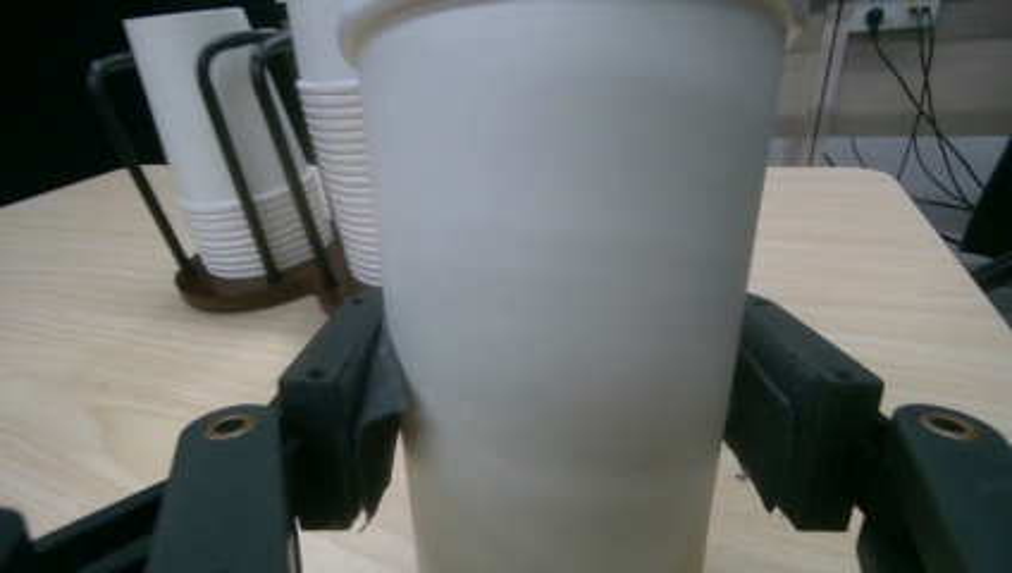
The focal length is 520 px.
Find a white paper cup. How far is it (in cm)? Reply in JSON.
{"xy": [566, 113], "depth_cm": 5.1}
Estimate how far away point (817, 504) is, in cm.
6.8
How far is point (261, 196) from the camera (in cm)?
27.4
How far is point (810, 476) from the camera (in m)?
0.067
